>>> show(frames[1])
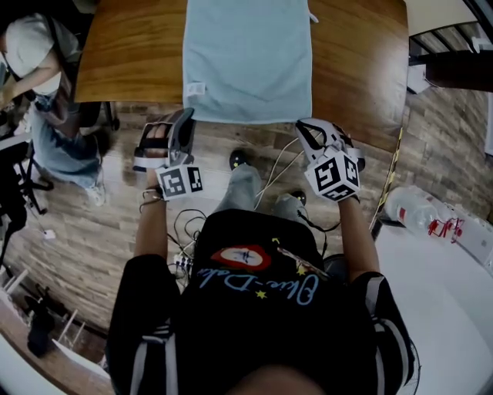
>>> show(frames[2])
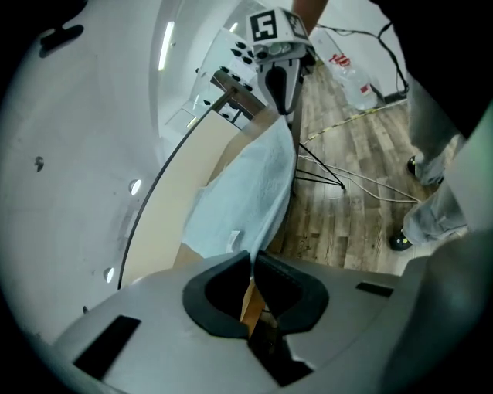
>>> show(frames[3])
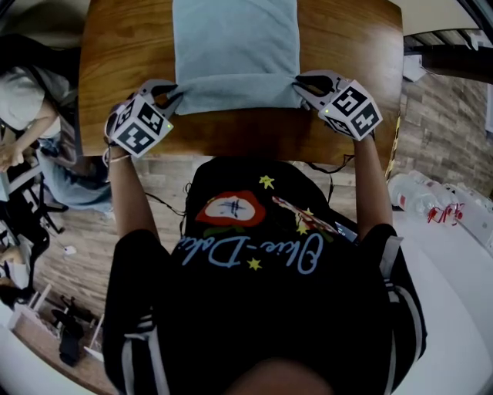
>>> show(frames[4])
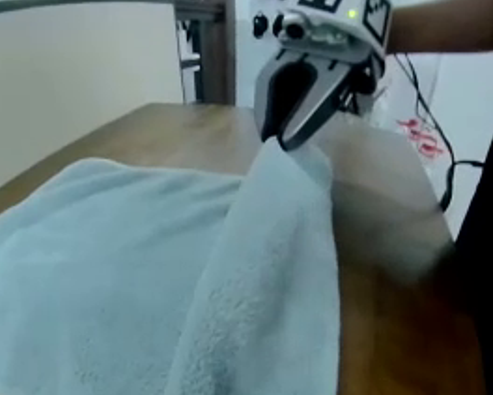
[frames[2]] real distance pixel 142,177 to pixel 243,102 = 4804 mm
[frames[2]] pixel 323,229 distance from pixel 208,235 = 722 mm
